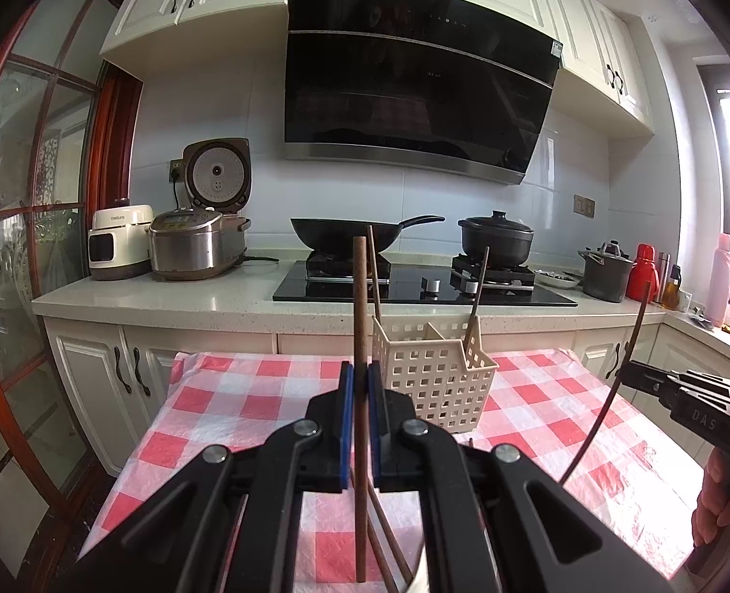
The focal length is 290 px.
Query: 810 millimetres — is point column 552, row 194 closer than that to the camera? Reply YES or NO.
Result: NO.
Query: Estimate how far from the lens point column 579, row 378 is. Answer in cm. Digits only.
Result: 48.6
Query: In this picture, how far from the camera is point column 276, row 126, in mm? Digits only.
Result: 939
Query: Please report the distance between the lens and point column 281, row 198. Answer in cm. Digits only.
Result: 102.3
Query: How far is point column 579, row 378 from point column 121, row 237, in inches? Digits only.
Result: 48.8
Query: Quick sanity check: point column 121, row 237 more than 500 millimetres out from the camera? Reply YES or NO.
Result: YES.
